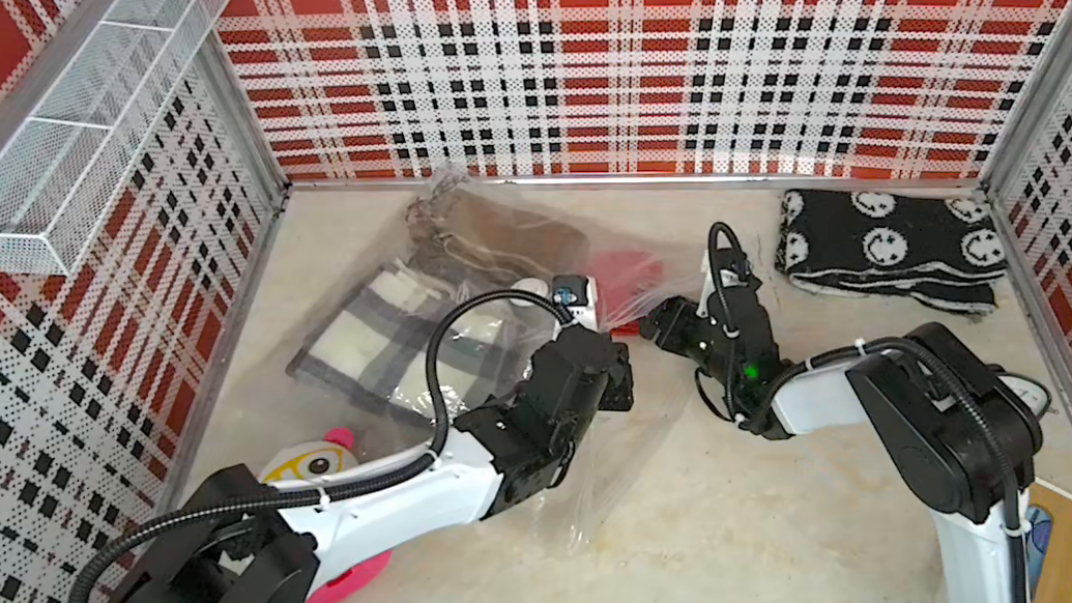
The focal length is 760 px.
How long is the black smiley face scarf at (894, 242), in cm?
31.1
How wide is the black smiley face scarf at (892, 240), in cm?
16.4
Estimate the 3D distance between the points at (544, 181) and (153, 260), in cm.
59.9
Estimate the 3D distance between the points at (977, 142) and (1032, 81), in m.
0.128
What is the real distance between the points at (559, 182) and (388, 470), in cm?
83.4
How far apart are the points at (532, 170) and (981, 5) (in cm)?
71.3
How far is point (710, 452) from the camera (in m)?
0.937
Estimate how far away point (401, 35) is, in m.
1.072
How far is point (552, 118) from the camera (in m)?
1.210
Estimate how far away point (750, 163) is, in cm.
127.3
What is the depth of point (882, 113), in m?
1.196
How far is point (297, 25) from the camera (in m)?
1.050
